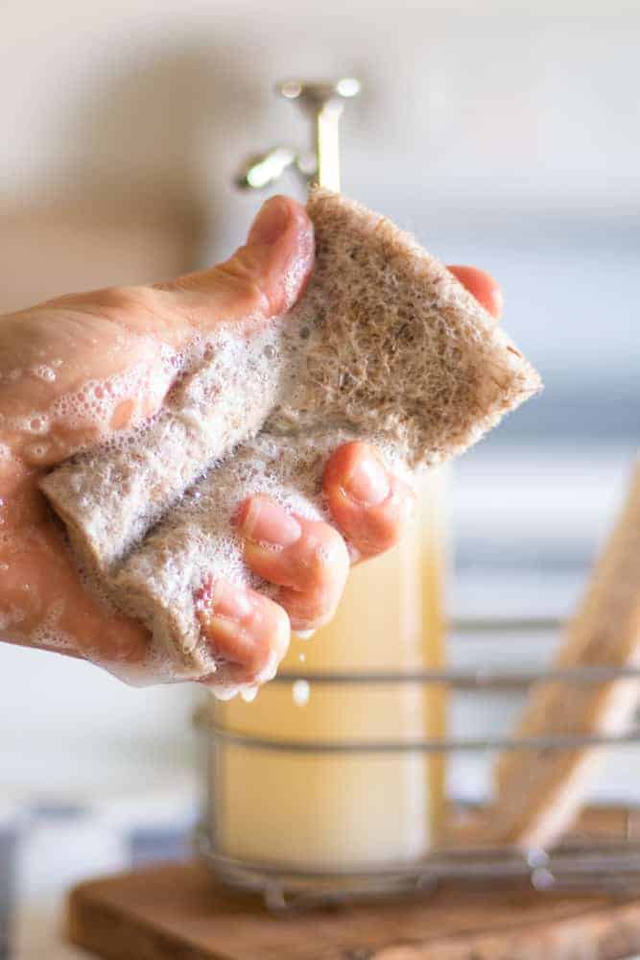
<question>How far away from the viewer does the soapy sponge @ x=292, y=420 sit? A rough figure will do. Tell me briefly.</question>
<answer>Along the camera's viewing axis, the soapy sponge @ x=292, y=420 is 0.42 meters out.</answer>
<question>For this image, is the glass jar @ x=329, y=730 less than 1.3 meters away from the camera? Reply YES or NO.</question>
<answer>YES</answer>
